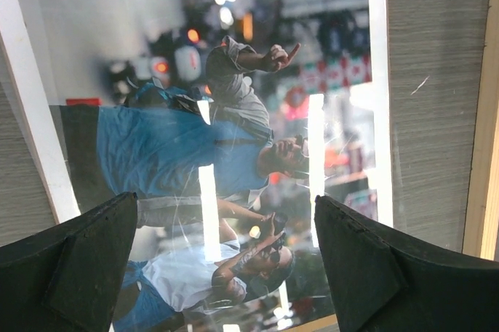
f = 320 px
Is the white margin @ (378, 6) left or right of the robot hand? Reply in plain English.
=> The white margin @ (378, 6) lies to the gripper's right.
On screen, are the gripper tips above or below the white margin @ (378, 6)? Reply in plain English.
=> The gripper tips appear below the white margin @ (378, 6) in the 2D image.
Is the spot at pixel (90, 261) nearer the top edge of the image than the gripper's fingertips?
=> No.
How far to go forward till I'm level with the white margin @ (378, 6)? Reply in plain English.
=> Along the tool axis, the white margin @ (378, 6) sits beyond the tool tip by 18.8 centimetres.
